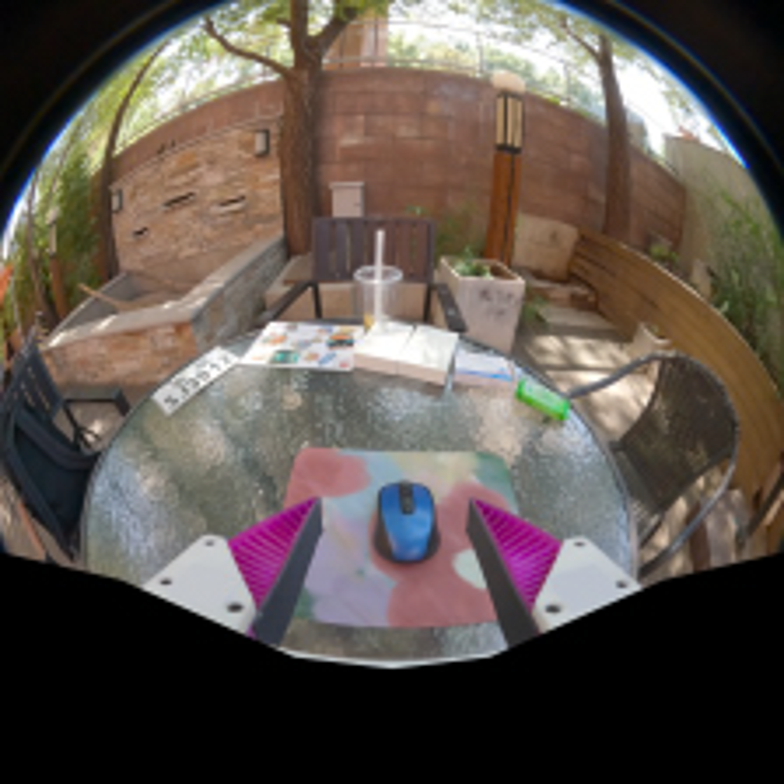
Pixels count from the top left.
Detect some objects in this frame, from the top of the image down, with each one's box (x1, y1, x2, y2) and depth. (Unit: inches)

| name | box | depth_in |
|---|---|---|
| dark metal chair | [259, 217, 466, 332] | 42.8 |
| concrete planter | [438, 256, 525, 354] | 65.0 |
| clear plastic cup | [354, 266, 402, 329] | 21.0 |
| white book | [354, 322, 413, 374] | 19.0 |
| sticker sheet | [242, 322, 364, 371] | 21.3 |
| white book | [399, 326, 458, 385] | 19.0 |
| sticker sheet | [150, 346, 238, 416] | 19.5 |
| white book | [455, 350, 514, 385] | 18.7 |
| colorful mouse pad | [284, 448, 518, 626] | 9.5 |
| blue computer mouse | [374, 483, 441, 564] | 10.1 |

